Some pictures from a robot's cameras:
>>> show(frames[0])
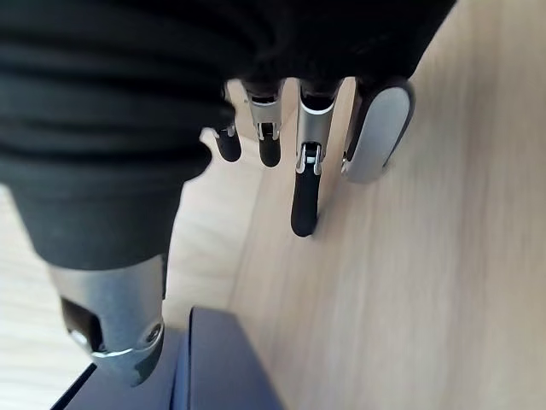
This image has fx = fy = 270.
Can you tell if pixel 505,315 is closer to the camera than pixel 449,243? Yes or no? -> yes
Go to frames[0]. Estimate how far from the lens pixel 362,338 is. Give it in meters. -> 0.114 m
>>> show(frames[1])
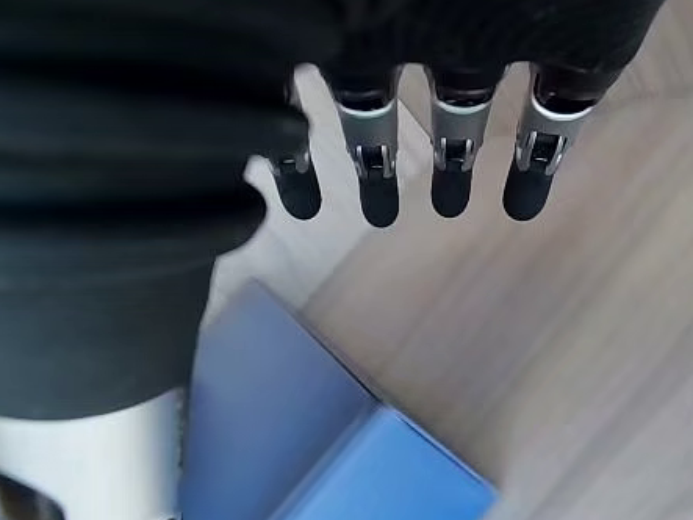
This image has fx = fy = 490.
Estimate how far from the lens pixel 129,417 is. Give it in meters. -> 0.057 m
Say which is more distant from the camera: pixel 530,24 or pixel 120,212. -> pixel 530,24
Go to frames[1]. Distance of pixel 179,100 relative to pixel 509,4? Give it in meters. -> 0.047 m
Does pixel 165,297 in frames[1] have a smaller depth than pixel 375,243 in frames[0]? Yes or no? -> yes
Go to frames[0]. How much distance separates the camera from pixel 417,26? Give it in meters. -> 0.065 m
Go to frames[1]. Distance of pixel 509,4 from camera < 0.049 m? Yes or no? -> no
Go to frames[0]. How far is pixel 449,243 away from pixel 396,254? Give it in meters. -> 0.018 m
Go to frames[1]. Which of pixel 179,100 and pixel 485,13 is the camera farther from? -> pixel 485,13
